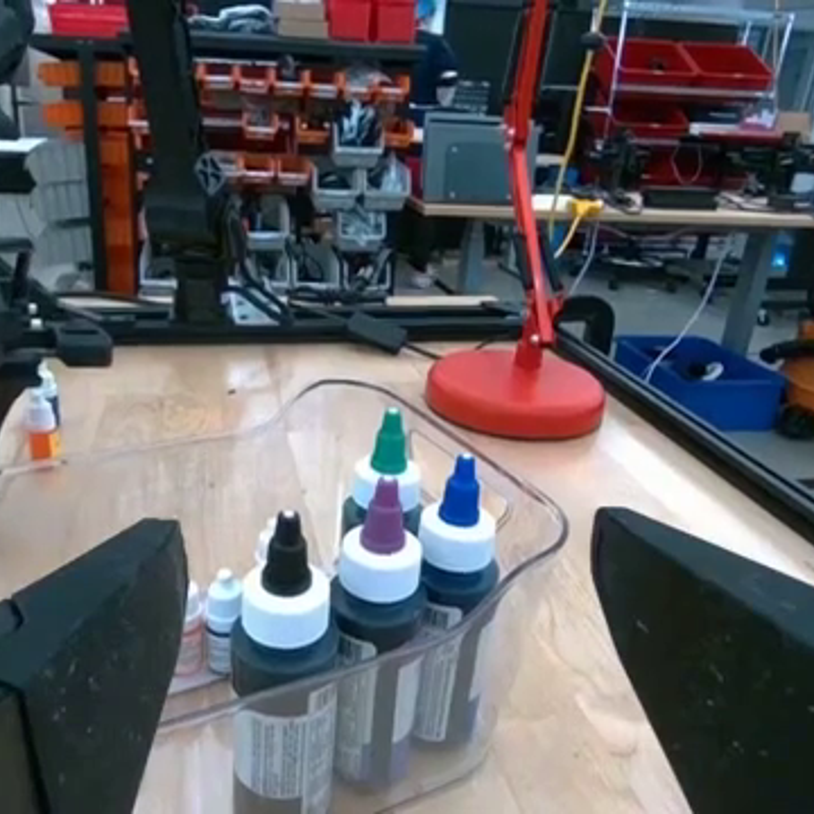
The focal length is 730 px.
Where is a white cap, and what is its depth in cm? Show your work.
Position in the image: (286, 620)
Edges: (243, 608), (328, 608)
Apparent size = 328 - 243 = 85 px
Physical size ≈ 2.7 cm
Distance from the camera = focal length * physical size / apparent size = 730 * 2.7 / 85 = 23.2 cm
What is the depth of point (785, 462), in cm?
243.3
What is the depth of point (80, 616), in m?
0.070
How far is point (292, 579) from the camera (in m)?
0.223
